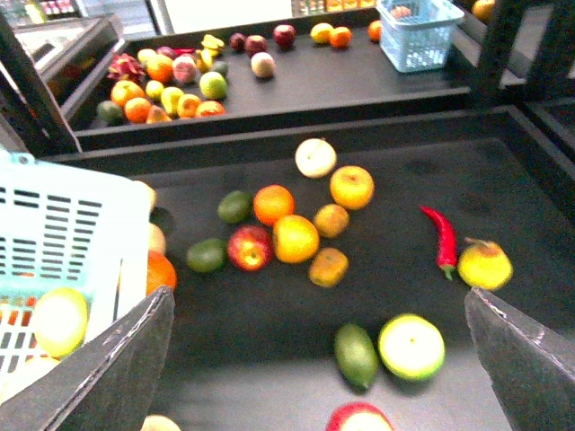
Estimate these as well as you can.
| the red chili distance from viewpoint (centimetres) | 62 |
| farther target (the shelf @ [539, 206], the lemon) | shelf |
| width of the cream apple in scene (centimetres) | 9 |
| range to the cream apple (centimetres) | 78 |
